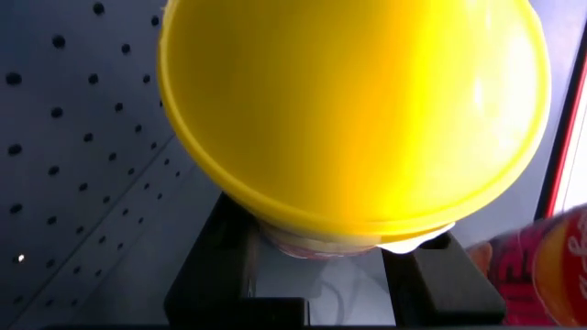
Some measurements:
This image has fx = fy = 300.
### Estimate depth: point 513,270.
About 12 cm.

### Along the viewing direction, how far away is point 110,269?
About 25 cm.

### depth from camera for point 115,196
About 23 cm.

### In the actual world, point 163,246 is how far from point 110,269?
About 5 cm.

